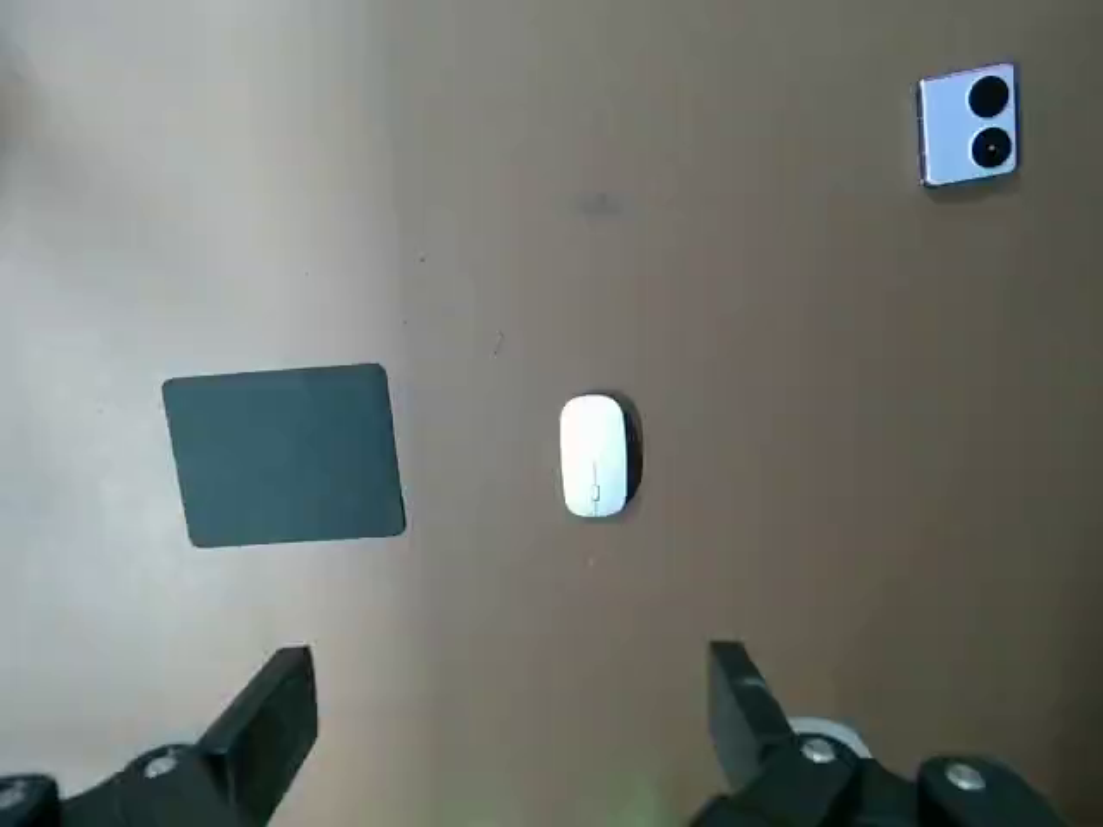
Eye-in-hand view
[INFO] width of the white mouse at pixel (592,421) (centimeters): 6.0
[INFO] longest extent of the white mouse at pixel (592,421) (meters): 0.110
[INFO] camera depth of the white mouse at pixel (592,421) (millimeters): 591
